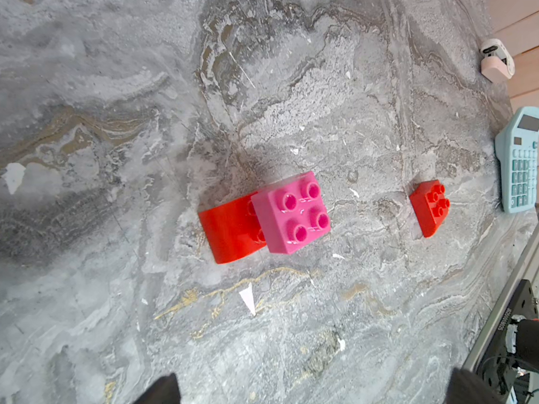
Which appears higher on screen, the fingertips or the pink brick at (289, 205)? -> the pink brick at (289, 205)
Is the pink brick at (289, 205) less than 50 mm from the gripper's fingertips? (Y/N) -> N
